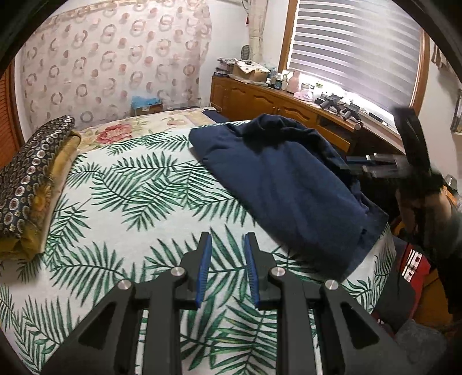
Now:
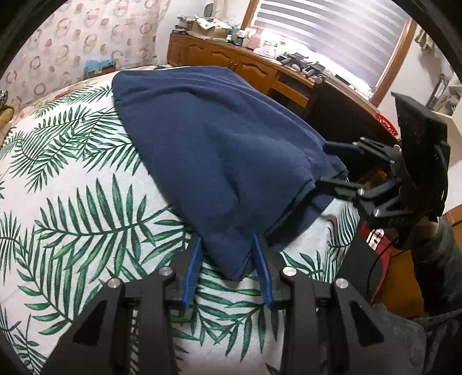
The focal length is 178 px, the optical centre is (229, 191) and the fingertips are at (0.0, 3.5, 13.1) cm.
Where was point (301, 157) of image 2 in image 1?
[358, 205]
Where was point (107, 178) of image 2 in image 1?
[220, 227]
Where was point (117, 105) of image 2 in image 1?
[207, 160]
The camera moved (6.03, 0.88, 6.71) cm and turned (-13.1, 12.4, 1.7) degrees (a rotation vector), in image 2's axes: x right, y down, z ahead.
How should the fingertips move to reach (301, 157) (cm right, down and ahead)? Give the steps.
Match in image 1: (358, 205)
Lens distortion: too large to triangulate
Estimated depth ≈ 14.3 cm
Right of the camera ≈ 6.3 cm
Down from the camera ≈ -2.9 cm
From the fingertips = (right, down, depth) - fingertips = (6.3, -2.9, 14.3) - (0.0, 3.5, 13.1) = (6.3, -6.4, 1.2) cm
Would the fingertips close on that exact spot? no
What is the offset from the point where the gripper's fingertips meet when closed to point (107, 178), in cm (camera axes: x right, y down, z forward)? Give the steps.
Match in image 1: (220, 227)
Lens distortion: too large to triangulate
Estimated depth ≈ 14.0 cm
Right of the camera ≈ -11.6 cm
Down from the camera ≈ -1.3 cm
From the fingertips = (right, down, depth) - fingertips = (-11.6, -1.3, 14.0) - (0.0, 3.5, 13.1) = (-11.6, -4.8, 0.9) cm
Would the fingertips close on that exact spot? no
